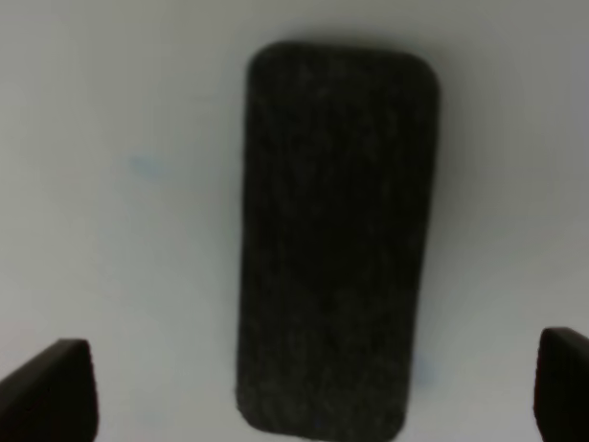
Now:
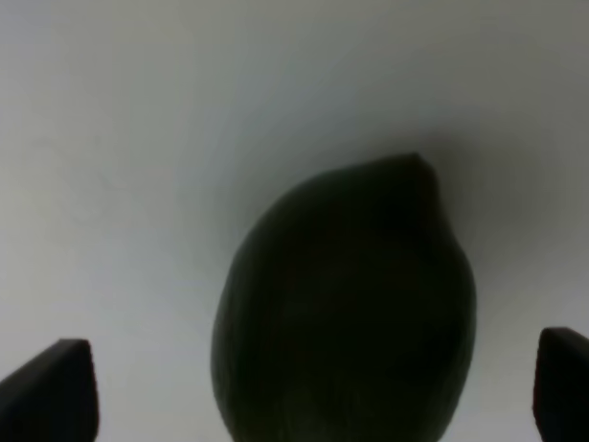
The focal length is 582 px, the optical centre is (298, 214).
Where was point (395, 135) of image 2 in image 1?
out of view
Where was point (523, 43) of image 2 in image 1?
out of view
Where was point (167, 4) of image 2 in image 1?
out of view
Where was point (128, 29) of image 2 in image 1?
out of view
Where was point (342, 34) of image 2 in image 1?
out of view
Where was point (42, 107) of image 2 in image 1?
out of view
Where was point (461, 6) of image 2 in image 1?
out of view
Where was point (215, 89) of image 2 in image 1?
out of view
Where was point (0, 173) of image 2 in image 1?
out of view
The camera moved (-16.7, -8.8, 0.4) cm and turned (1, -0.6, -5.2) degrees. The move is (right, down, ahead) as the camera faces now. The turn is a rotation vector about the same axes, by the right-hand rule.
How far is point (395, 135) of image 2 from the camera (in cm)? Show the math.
Match in image 1: out of view, so can't triangulate
Depth: about 16.5 cm
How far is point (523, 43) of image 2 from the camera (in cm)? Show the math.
Match in image 1: out of view, so can't triangulate
Depth: about 15.6 cm
